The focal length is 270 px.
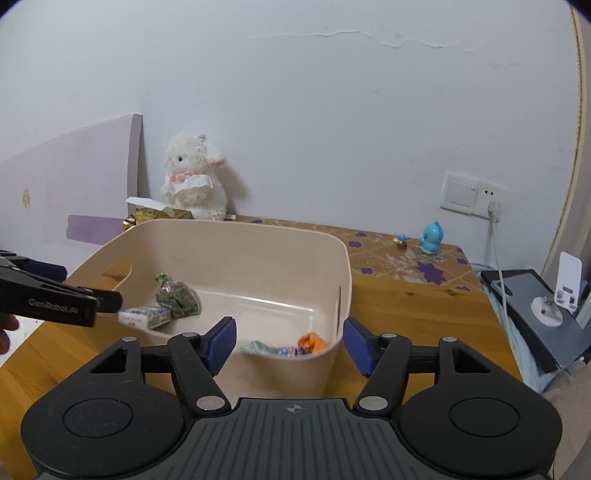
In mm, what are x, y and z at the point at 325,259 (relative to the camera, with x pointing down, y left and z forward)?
(-1, -38, 346)

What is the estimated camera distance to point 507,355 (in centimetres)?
30.2

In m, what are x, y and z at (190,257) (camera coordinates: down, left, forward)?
(-0.005, 0.156, 0.391)

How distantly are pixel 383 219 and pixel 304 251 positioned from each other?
346mm

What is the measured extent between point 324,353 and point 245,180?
0.561 meters

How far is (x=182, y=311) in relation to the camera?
1.157ft

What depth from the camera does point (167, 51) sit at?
50.5 cm

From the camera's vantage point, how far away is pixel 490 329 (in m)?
0.352

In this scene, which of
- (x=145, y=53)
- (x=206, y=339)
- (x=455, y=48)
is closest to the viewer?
(x=206, y=339)

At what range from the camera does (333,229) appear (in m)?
0.646

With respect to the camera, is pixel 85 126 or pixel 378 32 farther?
pixel 85 126

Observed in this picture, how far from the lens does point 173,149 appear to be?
21.21 inches

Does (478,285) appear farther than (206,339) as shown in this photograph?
Yes

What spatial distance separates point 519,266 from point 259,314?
2.340 ft

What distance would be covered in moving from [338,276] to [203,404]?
273 millimetres

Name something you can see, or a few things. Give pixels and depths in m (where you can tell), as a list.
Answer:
- blue figurine (430, 238): 0.541 m
- white plush lamb (194, 179): 0.550 m
- blue-and-white patterned box (146, 316): 0.292 m
- green bag (177, 294): 0.356 m
- checked cloth (259, 348)
- beige plastic basket (236, 236): 0.365 m

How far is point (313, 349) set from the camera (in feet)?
0.912

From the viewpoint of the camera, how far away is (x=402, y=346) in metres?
0.087
